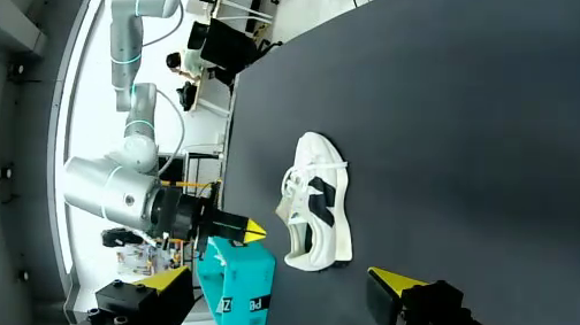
Operator: Hey, how wide's the sneaker at (311, 211) (mm)? Tell me briefly.
Robot: The sneaker at (311, 211) is approximately 127 mm in width.
Operator: How far from the camera would you say the teal shoebox at (234, 271) is (mm)? Tell me briefly.
Robot: The teal shoebox at (234, 271) sits 634 mm from the camera.
